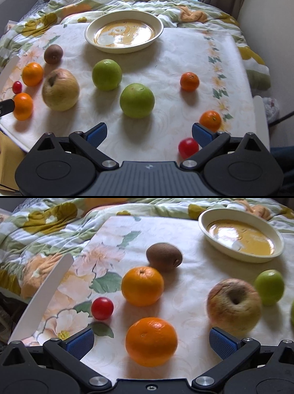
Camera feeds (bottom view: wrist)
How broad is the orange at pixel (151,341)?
5.7cm

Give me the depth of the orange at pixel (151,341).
17.8cm

